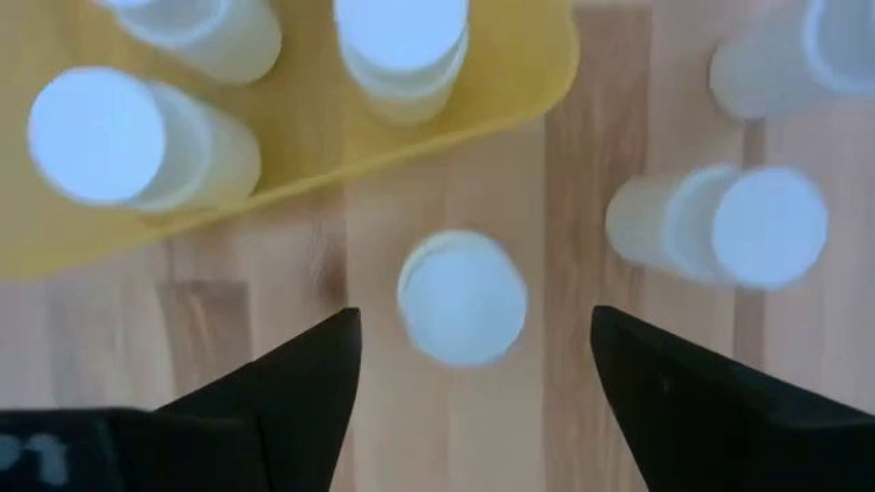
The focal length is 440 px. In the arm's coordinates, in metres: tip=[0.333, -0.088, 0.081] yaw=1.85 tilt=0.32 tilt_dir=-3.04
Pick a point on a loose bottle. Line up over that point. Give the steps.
Loose bottle: at (462, 297)
Where the gripper would land: (473, 315)
Error right in the image ≈ -0.002 m
Error up in the image ≈ 0.006 m
Image right, in the arm's axes = (cos(yaw), sin(yaw)) = (cos(1.85), sin(1.85)) = (-0.276, 0.961)
Image up, in the arm's axes = (-sin(yaw), cos(yaw)) = (-0.961, -0.276)
Move = error right * image right + error up * image up = -0.002 * (-0.276, 0.961) + 0.006 * (-0.961, -0.276) = (-0.005, -0.004) m
Goal = tip + move = (0.333, -0.088) + (-0.005, -0.004) = (0.328, -0.092) m
Length of the move = sqrt((-0.005)^2 + (-0.004)^2) = 0.006 m
Lined up before the move (within 0.02 m)? 0.006 < 0.02, so yes
